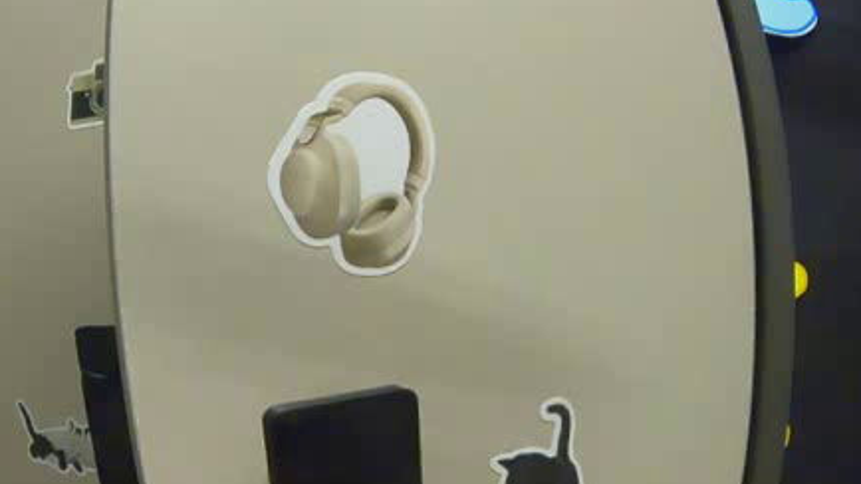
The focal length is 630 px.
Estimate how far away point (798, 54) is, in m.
0.52
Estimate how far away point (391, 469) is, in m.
0.12
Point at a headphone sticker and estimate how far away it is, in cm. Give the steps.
Position in the image: (366, 229)
Opposite edges: (270, 160), (429, 183)
Apparent span = sqrt((429 - 270)^2 + (183 - 160)^2) = 161 px
True span: about 3.4 cm
Depth = focal length * true span / apparent span = 630 * 3.4 / 161 = 13.3 cm
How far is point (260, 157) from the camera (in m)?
0.12
